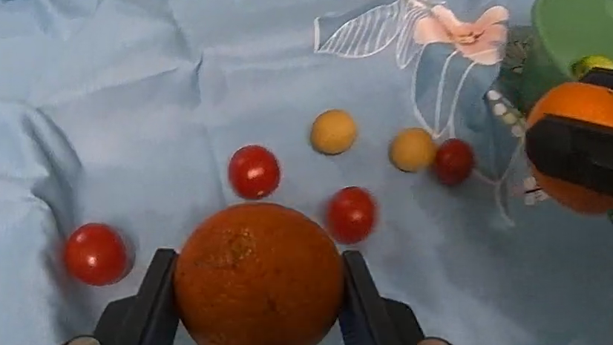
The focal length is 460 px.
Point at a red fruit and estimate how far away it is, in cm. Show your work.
Position in the image: (252, 167)
Edge pixels: (228, 172), (280, 172)
Apparent size = 280 - 228 = 52 px
Real size: about 2.7 cm
Depth = focal length * real size / apparent size = 460 * 2.7 / 52 = 23.9 cm
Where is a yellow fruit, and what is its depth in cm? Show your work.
Position in the image: (412, 150)
Edge pixels: (389, 149), (436, 149)
Apparent size = 436 - 389 = 47 px
Real size: about 2.8 cm
Depth = focal length * real size / apparent size = 460 * 2.8 / 47 = 27.4 cm
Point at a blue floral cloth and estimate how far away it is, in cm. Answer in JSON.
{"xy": [99, 26], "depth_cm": 30.8}
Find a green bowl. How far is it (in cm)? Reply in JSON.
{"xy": [574, 23], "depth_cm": 30.3}
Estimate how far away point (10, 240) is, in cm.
19.6
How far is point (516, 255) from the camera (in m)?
0.224
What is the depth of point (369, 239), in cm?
23.6
